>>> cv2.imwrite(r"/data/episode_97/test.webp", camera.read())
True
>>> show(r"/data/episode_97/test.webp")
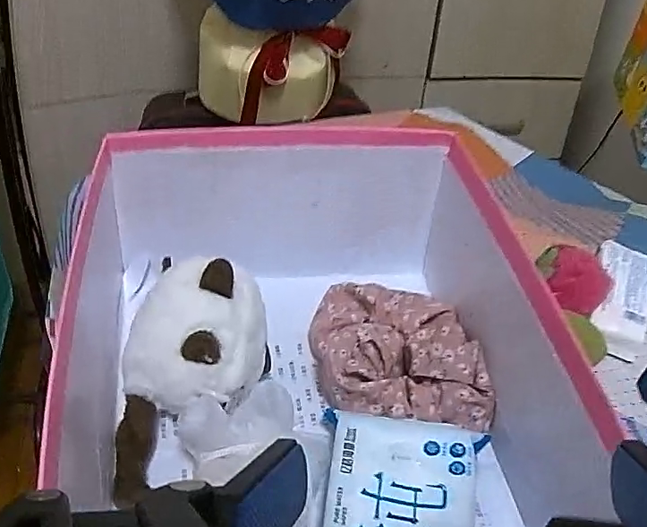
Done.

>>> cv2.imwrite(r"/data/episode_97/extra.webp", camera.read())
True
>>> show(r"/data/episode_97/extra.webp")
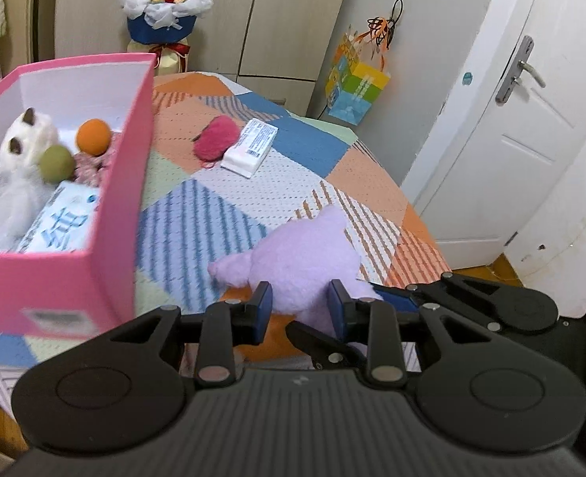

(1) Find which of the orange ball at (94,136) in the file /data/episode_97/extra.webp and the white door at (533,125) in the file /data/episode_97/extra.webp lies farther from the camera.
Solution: The white door.
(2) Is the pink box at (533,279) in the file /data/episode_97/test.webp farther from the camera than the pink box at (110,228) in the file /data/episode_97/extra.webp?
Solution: Yep.
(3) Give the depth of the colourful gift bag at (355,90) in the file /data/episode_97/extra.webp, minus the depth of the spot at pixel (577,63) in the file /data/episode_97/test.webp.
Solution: -46.3 cm.
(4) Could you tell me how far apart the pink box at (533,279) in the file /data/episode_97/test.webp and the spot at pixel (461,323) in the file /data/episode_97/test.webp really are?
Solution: 9.0 cm.
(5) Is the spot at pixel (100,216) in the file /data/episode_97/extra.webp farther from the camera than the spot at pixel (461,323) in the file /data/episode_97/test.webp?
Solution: Nope.
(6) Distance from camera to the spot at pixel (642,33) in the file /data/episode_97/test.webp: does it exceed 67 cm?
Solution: Yep.
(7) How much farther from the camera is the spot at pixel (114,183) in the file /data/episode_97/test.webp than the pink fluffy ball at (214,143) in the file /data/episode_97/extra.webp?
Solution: 4.8 cm.
